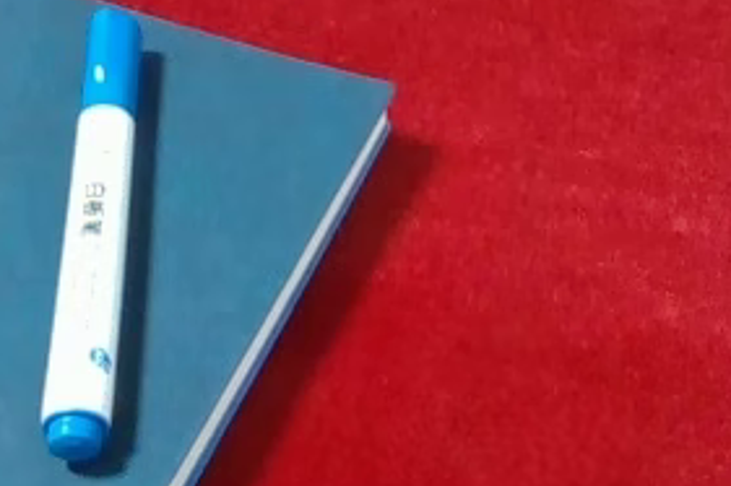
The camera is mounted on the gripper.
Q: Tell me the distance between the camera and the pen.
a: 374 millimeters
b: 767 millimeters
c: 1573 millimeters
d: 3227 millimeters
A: a
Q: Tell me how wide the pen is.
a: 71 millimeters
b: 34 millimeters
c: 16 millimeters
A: c
